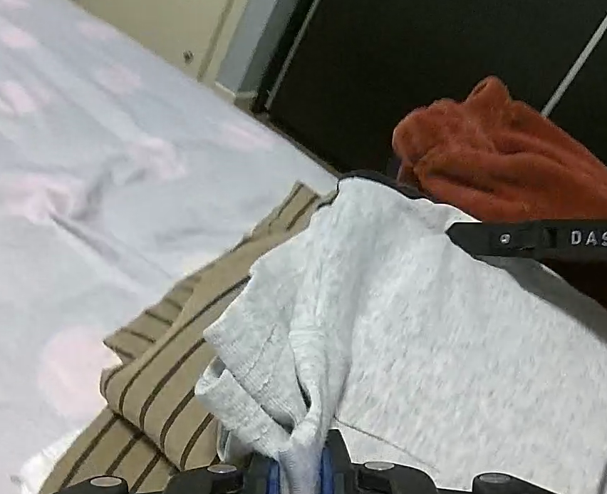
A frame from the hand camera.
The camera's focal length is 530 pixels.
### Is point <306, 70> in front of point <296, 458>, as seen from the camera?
no

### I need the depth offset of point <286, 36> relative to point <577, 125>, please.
Point <286, 36> is 26.8cm farther back.

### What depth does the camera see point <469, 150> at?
36.1cm.

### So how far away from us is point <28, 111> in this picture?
Roughly 46.7cm.

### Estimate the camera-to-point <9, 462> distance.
Roughly 23.3cm.

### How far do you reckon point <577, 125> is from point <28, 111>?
It comes to 109.3cm.

